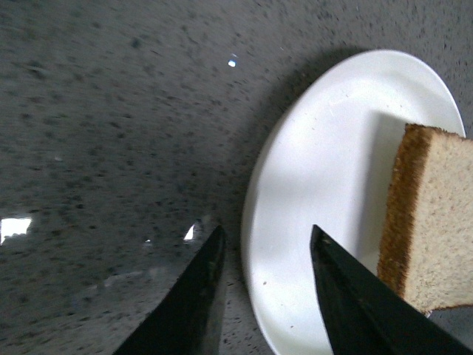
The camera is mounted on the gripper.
To line the gripper up with the brown-crusted tan bread slice located at x=426, y=248, it should move 9.2 cm to the right and 4.2 cm down.
Relative to the end effector, the plate located at x=322, y=170 falls on the right.
Projected onto the approach axis, the distance from the fingertips to the brown-crusted tan bread slice located at x=426, y=248 comes to 3.9 cm.
The plate located at x=322, y=170 lies ahead of the gripper tips, along the gripper axis, by 5.3 cm.
